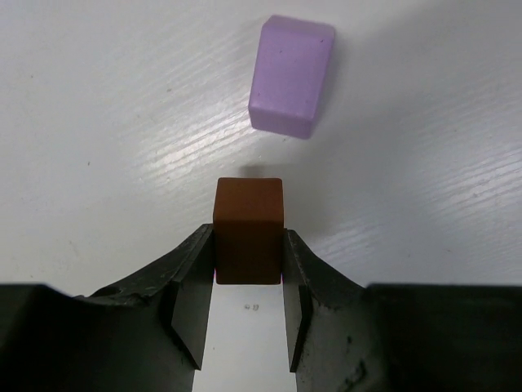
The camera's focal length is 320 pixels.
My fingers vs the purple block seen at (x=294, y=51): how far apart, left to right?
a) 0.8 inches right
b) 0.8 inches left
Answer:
a) 0.8 inches right
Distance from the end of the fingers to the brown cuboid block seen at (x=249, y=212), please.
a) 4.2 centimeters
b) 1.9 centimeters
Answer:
b) 1.9 centimeters
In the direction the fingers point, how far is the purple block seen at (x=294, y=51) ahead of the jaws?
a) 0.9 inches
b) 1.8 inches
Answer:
b) 1.8 inches
